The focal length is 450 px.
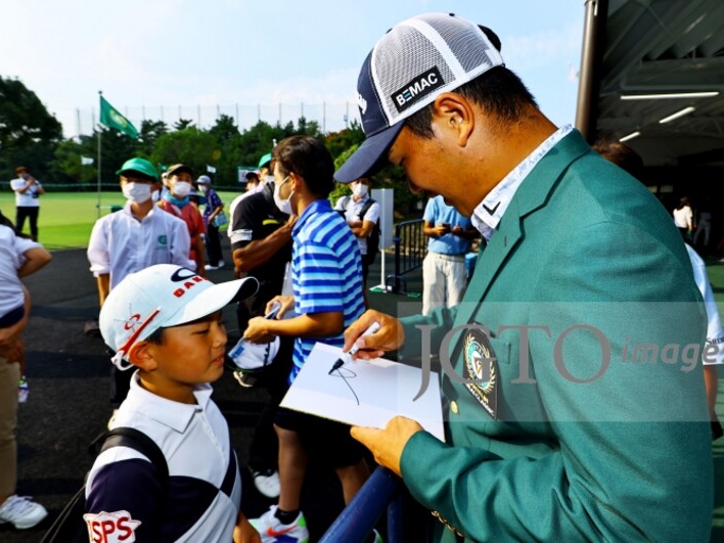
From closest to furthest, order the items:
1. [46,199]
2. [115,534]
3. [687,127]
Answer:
1. [115,534]
2. [687,127]
3. [46,199]

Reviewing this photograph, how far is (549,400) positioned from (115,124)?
40.0 ft

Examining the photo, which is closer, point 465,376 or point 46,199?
point 465,376

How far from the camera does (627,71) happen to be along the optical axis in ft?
30.1

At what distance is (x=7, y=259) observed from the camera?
9.18 ft

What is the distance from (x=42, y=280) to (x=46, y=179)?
52906 mm

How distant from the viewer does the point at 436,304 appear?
6.11 metres

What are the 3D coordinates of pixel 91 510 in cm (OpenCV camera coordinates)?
(-75, 66, 125)

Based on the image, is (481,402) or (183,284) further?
(183,284)

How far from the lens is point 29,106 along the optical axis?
147 ft

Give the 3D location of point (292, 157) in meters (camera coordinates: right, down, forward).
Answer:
(-0.39, -0.64, 2.54)

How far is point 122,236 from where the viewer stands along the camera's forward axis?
421 centimetres

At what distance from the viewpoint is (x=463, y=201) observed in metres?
1.20

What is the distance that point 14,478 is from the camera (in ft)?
9.54

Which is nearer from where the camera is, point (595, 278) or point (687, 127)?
point (595, 278)

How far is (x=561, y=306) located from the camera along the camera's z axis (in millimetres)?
772

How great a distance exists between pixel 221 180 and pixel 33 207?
147 feet

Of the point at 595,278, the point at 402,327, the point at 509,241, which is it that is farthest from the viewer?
the point at 402,327

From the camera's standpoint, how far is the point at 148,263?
13.9ft

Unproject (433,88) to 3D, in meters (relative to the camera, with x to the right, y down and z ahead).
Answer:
(0.18, -0.45, 1.12)

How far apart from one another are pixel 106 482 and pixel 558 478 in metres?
1.18

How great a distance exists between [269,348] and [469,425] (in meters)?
1.85

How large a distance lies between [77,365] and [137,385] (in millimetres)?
4693
